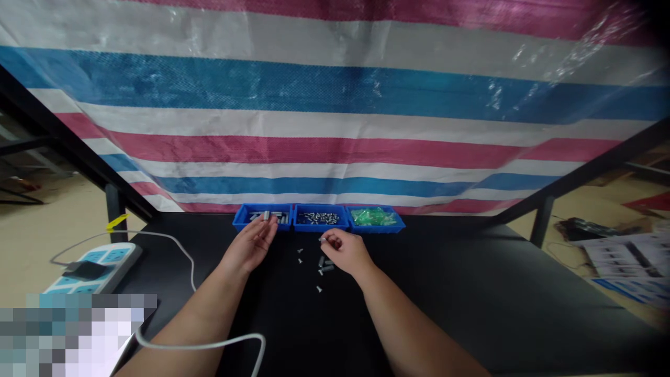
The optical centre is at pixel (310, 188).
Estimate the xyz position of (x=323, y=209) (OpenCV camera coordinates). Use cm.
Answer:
(4.0, 8.7, 50.5)

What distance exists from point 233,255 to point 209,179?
9.24 inches

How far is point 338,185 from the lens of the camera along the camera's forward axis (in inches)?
17.05

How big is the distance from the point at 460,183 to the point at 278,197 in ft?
1.640

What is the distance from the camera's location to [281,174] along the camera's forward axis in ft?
1.258

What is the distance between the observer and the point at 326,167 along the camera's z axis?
37.8cm

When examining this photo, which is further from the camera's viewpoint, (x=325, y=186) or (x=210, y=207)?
(x=210, y=207)

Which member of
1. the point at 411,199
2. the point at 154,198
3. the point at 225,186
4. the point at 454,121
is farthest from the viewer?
the point at 154,198

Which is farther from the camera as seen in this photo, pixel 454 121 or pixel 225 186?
pixel 225 186

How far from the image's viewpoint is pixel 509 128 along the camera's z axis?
32.0 centimetres

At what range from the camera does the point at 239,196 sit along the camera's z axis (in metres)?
0.449

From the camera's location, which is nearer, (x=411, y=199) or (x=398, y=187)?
(x=398, y=187)

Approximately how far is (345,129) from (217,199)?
40.3 centimetres

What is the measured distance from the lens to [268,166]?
363 mm

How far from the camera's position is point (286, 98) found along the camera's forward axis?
256 mm

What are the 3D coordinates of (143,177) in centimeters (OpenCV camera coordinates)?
(-53.2, -4.6, 52.4)

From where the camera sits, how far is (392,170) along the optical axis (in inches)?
15.47

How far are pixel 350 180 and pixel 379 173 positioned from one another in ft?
0.238

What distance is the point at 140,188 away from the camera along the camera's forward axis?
0.568 meters

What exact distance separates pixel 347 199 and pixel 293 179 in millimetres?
187

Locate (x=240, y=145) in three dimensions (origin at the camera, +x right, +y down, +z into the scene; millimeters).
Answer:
(-133, -107, 312)

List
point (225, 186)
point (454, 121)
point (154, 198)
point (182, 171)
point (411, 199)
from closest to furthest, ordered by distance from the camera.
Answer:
point (454, 121)
point (182, 171)
point (225, 186)
point (411, 199)
point (154, 198)

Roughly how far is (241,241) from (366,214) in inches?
12.70
